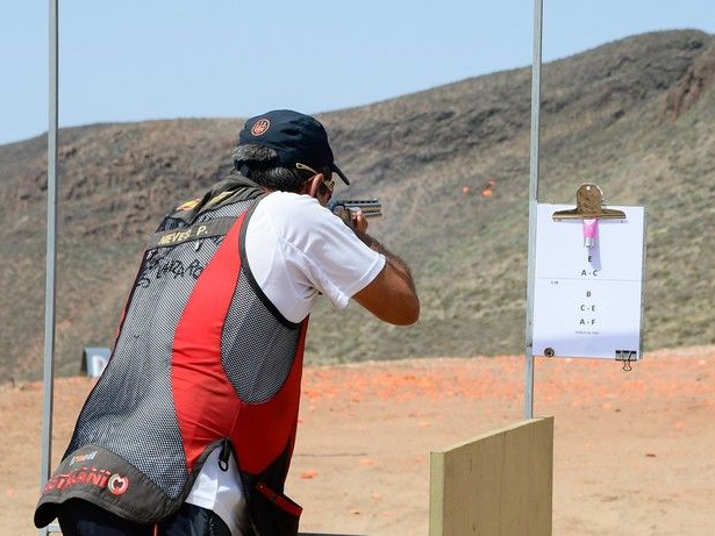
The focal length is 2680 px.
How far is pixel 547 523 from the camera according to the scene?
7.45 m

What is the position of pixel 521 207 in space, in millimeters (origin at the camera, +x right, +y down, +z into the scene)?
(4839, -1785, 78973)

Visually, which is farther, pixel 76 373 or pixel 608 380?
pixel 76 373

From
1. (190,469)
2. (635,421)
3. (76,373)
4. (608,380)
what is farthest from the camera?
(76,373)

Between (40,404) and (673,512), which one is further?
(40,404)

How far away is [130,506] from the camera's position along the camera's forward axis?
14.7ft

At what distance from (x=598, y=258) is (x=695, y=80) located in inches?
2655

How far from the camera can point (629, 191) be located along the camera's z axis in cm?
6744

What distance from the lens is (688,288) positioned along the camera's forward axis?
171 ft

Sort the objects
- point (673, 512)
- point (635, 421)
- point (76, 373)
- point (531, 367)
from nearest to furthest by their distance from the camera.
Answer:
point (531, 367) < point (673, 512) < point (635, 421) < point (76, 373)

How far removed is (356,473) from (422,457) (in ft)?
5.48

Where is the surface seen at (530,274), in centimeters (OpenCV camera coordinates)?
(59, 2, 904)

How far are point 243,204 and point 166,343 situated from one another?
36 centimetres

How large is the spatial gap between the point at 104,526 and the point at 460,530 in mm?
1299

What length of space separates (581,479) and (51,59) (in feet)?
25.5

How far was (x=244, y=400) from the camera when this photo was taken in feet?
15.1

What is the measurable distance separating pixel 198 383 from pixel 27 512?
10.9m

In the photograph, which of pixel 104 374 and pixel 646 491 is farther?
pixel 646 491

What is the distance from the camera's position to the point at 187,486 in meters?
4.55

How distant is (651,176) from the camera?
68.2 metres

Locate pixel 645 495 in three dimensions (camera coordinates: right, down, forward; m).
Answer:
(1.64, 1.29, 15.17)

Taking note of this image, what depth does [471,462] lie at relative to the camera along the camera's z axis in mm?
5783

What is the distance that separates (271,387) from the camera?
4668mm
